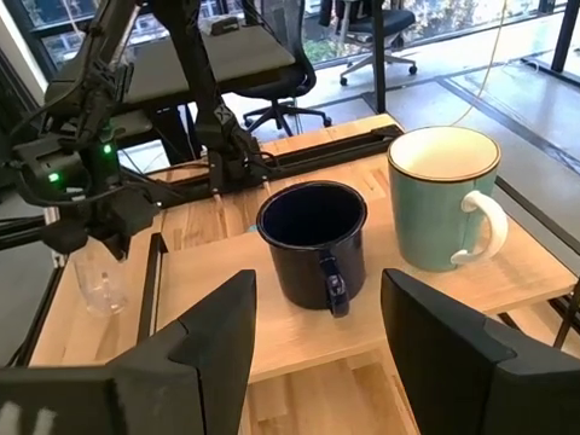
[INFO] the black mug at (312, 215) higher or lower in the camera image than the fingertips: higher
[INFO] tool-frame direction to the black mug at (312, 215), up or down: down
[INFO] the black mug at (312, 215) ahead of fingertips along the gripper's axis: 290 mm
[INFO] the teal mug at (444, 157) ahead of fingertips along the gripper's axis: 244 mm
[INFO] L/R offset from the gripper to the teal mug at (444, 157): right: 128 mm
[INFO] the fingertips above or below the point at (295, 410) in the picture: above
